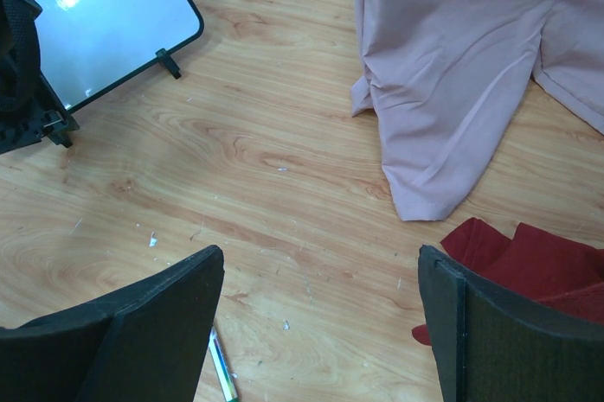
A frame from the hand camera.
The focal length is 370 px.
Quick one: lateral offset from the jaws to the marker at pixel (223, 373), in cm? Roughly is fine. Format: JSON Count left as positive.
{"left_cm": 9}
